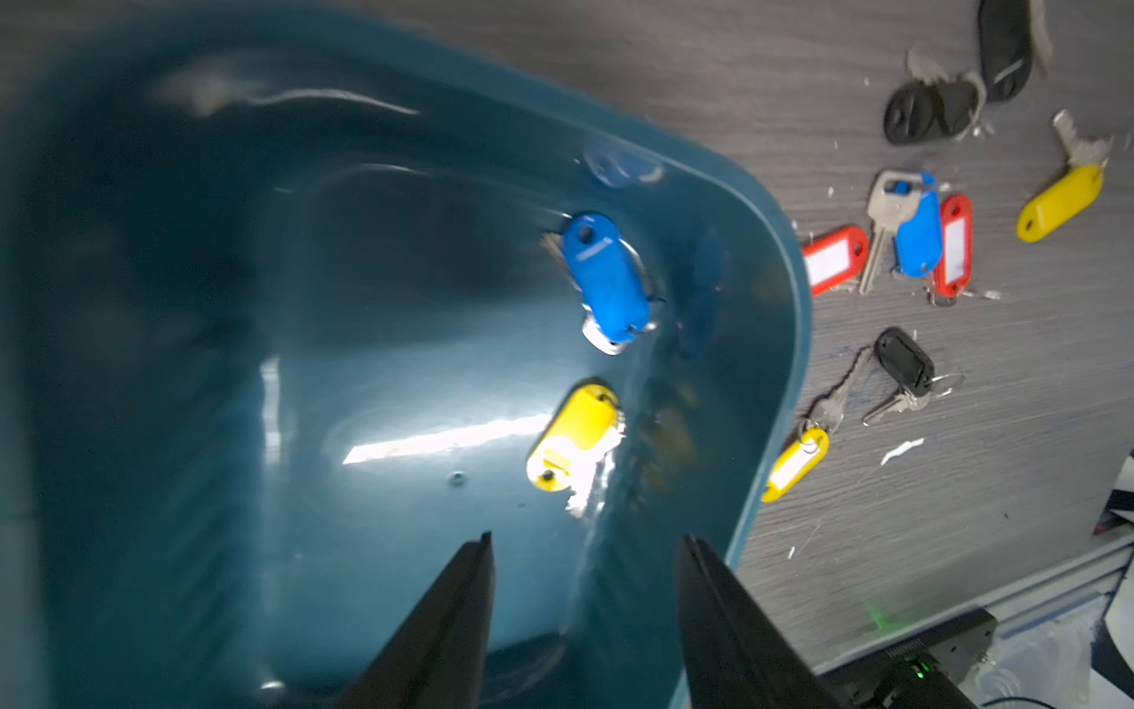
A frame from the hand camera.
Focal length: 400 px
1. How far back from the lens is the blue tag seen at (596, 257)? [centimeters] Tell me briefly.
That's 14.0 cm.
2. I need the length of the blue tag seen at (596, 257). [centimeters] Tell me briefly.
4.7 cm end to end.
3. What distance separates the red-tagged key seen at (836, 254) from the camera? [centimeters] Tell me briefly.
I'd estimate 18.2 cm.
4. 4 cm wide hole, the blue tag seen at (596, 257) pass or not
yes
